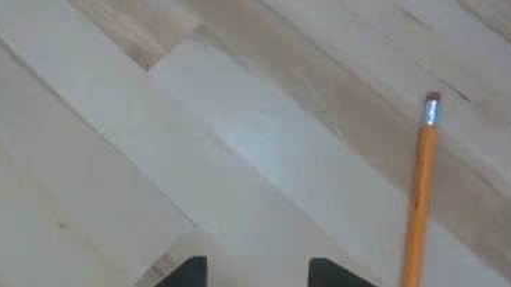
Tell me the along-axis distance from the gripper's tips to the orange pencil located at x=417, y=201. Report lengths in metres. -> Estimated 0.127 m.
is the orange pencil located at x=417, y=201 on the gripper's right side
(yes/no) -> yes
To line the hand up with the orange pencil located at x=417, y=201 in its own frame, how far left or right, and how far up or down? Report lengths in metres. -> Move 0.096 m to the right and 0.031 m down.
